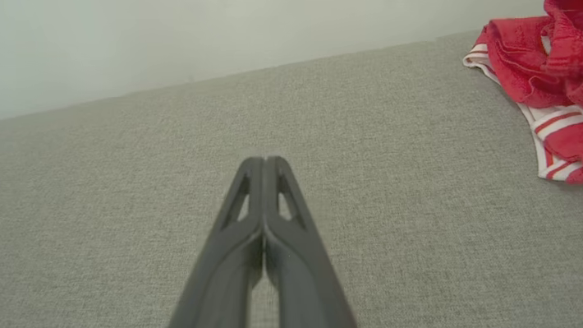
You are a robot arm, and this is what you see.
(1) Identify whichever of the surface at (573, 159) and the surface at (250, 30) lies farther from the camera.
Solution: The surface at (250, 30) is deeper.
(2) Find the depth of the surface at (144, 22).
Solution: Approximately 0.541 m.
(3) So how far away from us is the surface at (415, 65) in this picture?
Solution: About 0.362 m.
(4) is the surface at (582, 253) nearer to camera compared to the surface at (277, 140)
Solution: yes
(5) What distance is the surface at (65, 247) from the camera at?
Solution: Somewhere near 0.269 m.
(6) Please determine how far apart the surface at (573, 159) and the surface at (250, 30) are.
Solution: About 0.428 m, straight-line.
